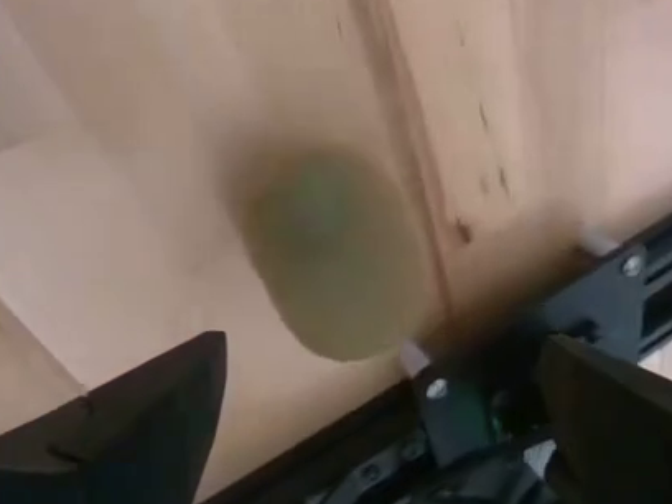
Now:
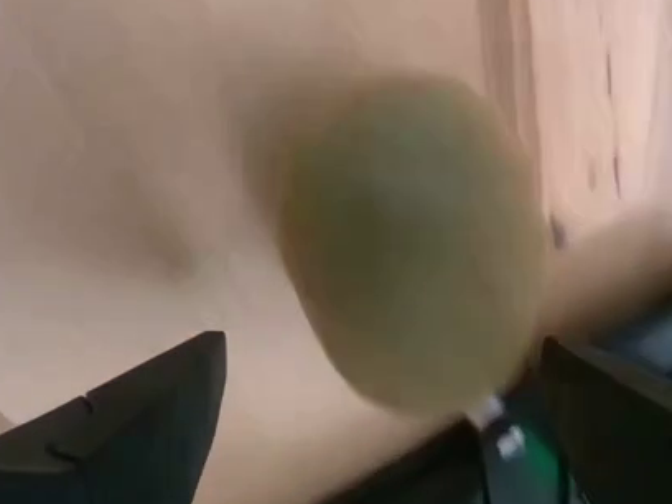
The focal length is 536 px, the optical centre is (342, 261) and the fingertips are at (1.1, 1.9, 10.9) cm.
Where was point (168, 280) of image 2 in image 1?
[183, 277]
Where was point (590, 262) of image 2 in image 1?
[496, 250]
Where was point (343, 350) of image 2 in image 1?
[298, 323]
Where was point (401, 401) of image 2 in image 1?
[344, 355]
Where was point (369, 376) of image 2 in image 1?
[317, 339]
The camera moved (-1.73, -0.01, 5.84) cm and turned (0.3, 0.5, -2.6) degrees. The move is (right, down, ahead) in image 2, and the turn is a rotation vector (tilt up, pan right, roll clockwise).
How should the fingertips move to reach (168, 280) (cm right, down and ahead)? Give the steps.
Match in image 1: (183, 277)
Lens distortion: small
Without the rotation = (183, 277) rotated by (-0.3, -0.5, 2.6) degrees = (177, 272)
Shift in x = 177 - 168 = 9 px, too small to triangulate
Depth ≈ 11.8 cm
Right of the camera = (x - centre x) · depth / focal length = (168 - 342) · 11.8 / 536 = -3.8 cm
Down from the camera = (y - centre y) · depth / focal length = (280 - 261) · 11.8 / 536 = 0.4 cm
From the fingertips = (right, down, depth) - fingertips = (-3.8, 0.4, 11.8) - (1.1, 1.9, 10.9) = (-4.9, -1.5, 0.9) cm
Between the fingers? maybe
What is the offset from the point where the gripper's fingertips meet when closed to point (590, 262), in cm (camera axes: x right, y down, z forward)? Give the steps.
Match in image 1: (496, 250)
Lens distortion: small
Without the rotation = (496, 250) rotated by (-0.3, -0.5, 2.6) degrees = (491, 260)
Shift in x = 491 - 590 = -99 px
Pixels from centre = 491 - 342 = 149 px
Depth = (focal length · move right - pixels from centre · move ahead) / shift = (536 · (-1.73) - 149 · 5.84) / (-99) = (-927.28 - 870.16) / (-99) = -1797.44 / (-99) = 18.2 cm
Right of the camera = (x - centre x) · depth / focal length = (590 - 342) · 18.2 / 536 = 8.4 cm
Down from the camera = (y - centre y) · depth / focal length = (262 - 261) · 18.2 / 536 = 0.0 cm
From the fingertips = (right, down, depth) - fingertips = (8.4, 0.0, 18.2) - (1.1, 1.9, 10.9) = (7.3, -1.9, 7.3) cm
Between the fingers? no
